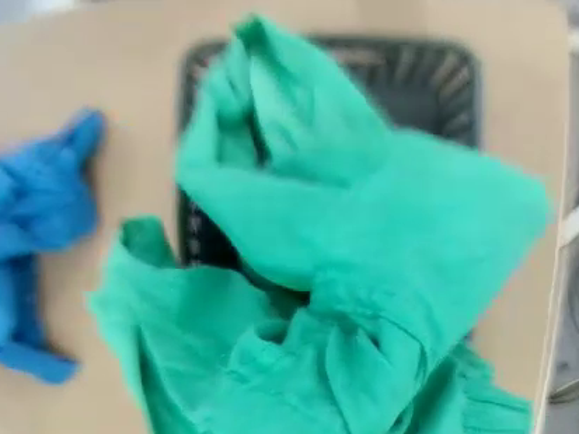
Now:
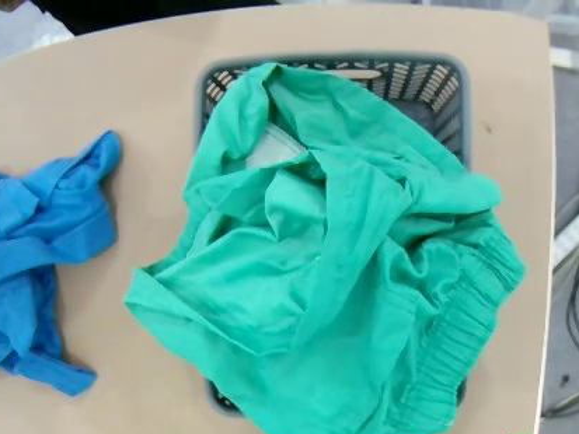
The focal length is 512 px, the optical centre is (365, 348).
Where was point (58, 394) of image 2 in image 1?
[40, 382]
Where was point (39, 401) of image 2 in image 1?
[22, 388]
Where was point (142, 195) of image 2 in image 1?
[127, 178]
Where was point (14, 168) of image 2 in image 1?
out of view
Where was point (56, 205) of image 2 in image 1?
[36, 190]
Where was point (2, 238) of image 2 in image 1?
out of view
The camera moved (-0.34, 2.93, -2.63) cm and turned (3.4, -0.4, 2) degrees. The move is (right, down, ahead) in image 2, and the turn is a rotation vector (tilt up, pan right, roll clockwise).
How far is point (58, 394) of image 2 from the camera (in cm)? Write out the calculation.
Match in image 1: (40, 382)
Lens distortion: too large to triangulate
Depth ≈ 54.9 cm
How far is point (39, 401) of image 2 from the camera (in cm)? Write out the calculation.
Match in image 1: (22, 388)
Lens distortion: too large to triangulate
Depth ≈ 55.1 cm
